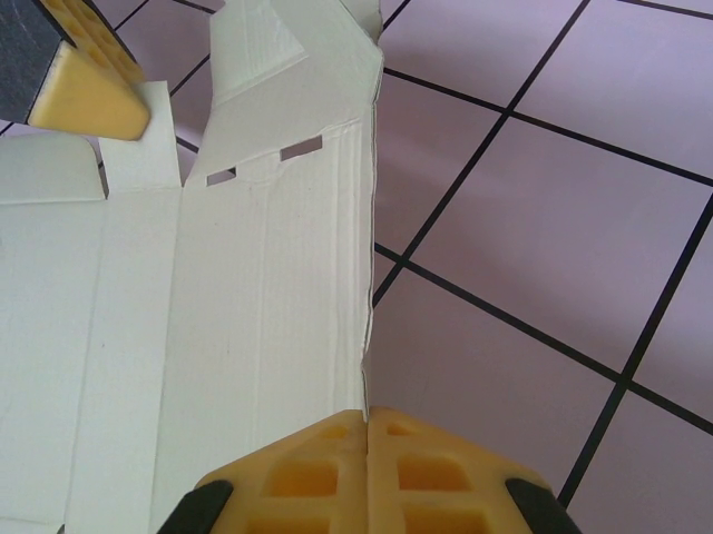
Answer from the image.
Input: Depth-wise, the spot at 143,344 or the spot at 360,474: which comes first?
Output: spot at 360,474
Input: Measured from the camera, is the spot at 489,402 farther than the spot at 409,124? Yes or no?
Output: no
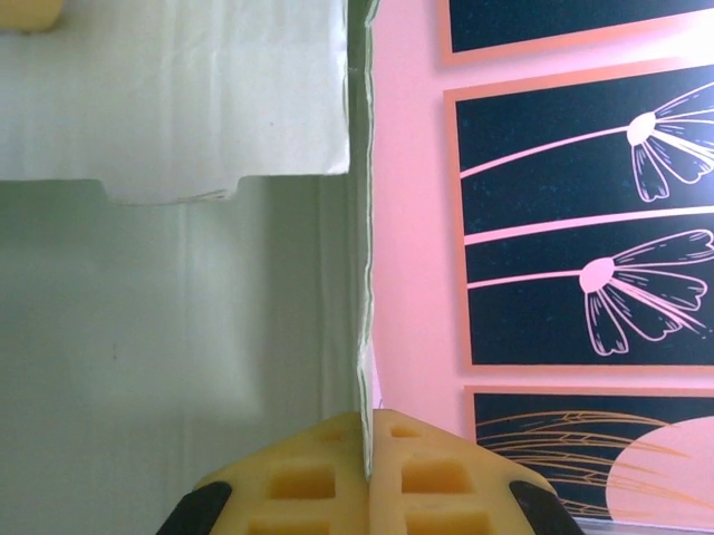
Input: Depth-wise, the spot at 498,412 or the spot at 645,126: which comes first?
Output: spot at 645,126
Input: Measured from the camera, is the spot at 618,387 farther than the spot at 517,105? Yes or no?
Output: yes
